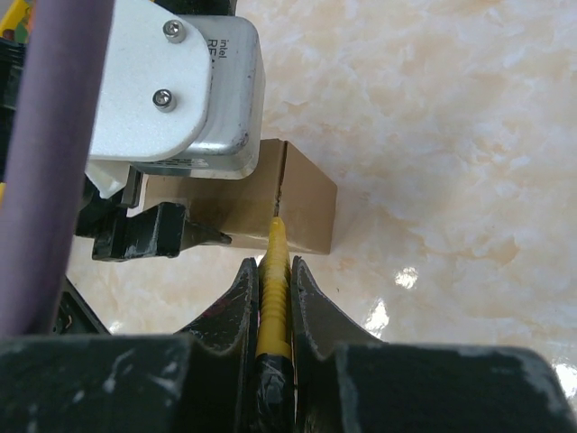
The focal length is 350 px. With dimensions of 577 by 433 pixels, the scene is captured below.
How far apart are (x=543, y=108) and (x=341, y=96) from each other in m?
0.155

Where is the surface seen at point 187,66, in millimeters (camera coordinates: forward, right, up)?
(89, -26, 39)

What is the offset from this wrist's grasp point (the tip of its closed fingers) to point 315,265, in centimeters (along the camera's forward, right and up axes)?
(14.9, 2.6, -1.9)

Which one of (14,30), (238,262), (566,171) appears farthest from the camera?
(14,30)

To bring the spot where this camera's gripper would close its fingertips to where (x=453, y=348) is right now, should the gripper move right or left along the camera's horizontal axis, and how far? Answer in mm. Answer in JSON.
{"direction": "right", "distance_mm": 20}

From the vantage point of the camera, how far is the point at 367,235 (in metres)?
0.285

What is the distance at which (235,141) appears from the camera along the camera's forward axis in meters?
0.093

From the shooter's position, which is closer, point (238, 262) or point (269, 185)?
point (269, 185)

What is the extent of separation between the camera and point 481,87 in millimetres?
269

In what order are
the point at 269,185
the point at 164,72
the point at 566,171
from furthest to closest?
1. the point at 566,171
2. the point at 269,185
3. the point at 164,72

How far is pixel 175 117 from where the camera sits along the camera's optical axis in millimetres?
89

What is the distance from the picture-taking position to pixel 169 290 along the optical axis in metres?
0.359

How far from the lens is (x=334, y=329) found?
0.262ft

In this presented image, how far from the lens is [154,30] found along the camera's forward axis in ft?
0.298

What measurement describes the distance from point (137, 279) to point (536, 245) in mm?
365

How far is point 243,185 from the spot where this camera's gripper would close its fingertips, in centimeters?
8.6

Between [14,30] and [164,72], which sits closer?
[164,72]

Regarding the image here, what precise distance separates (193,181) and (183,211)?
0.322 feet

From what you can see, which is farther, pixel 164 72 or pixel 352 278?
pixel 352 278

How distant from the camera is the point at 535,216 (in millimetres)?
238

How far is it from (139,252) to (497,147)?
250mm

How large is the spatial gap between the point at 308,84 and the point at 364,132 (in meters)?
0.079

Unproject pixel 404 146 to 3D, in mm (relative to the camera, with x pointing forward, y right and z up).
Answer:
(286, 94, 59)

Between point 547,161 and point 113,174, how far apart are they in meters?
0.269

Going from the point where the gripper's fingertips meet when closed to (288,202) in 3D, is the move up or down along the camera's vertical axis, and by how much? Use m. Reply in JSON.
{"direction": "up", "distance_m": 0.031}

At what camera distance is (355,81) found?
31.6 centimetres

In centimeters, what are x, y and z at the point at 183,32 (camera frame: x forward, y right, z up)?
(8.9, -2.7, 4.7)
